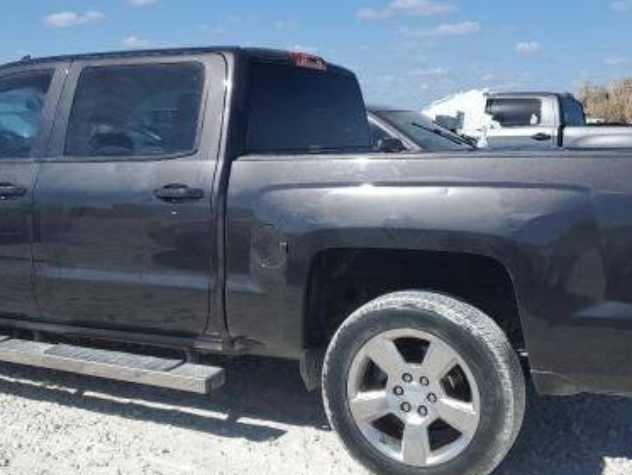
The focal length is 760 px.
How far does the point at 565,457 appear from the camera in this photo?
368 cm

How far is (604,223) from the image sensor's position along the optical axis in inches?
115

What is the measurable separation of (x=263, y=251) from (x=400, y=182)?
71 centimetres

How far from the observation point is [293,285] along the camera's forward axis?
3.43 metres

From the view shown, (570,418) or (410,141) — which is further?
(410,141)

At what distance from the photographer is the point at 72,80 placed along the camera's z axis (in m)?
4.10

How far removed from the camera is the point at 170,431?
386 cm

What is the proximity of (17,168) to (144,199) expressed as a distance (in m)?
0.90

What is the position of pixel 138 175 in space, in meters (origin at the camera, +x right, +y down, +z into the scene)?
(-0.89, -0.31, 3.74)

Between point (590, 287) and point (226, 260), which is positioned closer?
point (590, 287)

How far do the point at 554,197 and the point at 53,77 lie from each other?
2766mm

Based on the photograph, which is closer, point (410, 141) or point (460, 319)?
point (460, 319)

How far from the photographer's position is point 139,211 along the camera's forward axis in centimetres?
369

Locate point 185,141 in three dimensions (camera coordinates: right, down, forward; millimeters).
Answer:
(-648, -475, 3724)

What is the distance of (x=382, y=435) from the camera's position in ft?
11.1

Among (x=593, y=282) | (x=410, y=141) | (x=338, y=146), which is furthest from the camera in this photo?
(x=410, y=141)

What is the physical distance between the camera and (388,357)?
329 cm

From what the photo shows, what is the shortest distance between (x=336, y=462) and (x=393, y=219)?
1193mm

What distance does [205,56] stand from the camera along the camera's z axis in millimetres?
3841

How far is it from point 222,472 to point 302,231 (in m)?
1.14

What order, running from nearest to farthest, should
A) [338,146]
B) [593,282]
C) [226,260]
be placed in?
[593,282]
[226,260]
[338,146]

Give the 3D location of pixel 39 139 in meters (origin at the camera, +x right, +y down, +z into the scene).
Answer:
(-1.52, -0.54, 4.09)

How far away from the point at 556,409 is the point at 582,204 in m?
1.69
